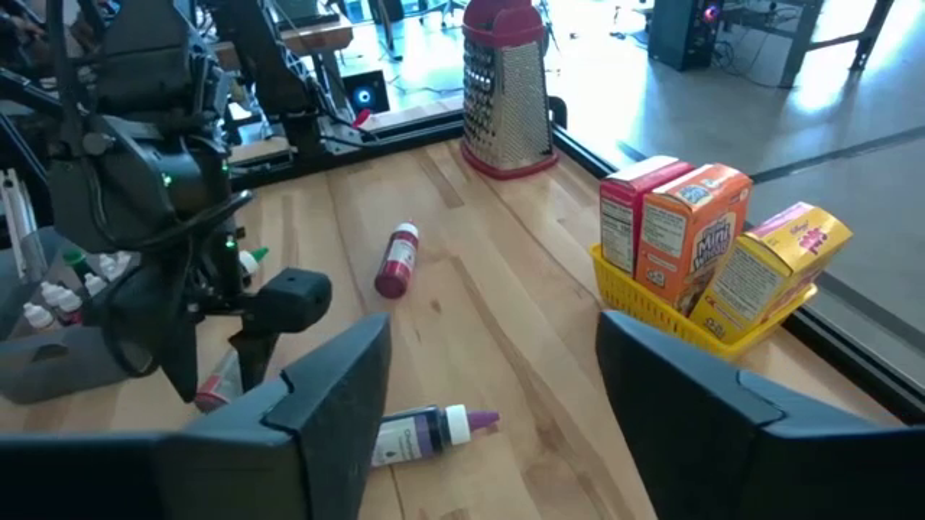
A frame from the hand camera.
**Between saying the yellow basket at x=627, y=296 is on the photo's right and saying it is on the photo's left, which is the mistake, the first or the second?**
The second.

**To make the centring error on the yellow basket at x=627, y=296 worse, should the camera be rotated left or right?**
Left.

